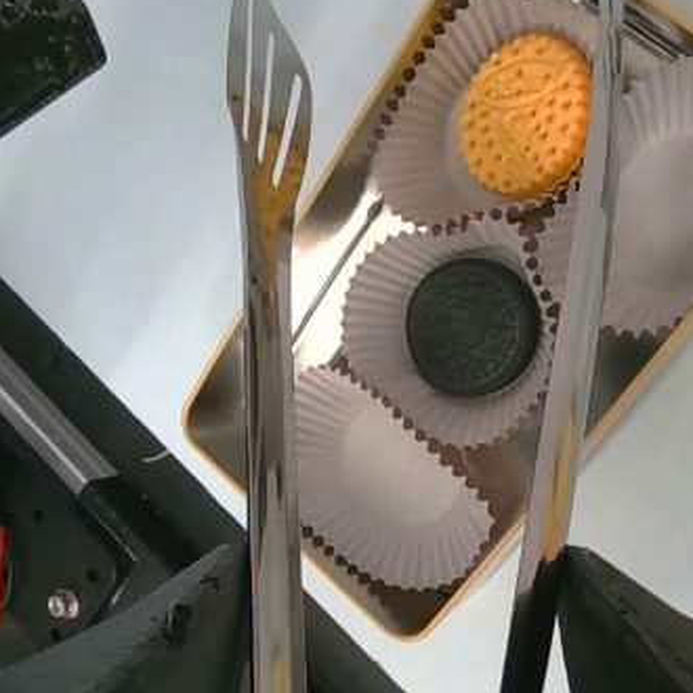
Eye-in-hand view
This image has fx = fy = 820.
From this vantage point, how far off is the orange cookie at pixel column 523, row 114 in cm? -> approximately 25.2 cm
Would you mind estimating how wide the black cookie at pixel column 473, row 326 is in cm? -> approximately 4.7 cm
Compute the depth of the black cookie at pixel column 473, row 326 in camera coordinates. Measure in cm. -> approximately 27.3 cm
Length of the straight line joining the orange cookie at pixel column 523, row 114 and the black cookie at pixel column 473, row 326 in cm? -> approximately 6.7 cm
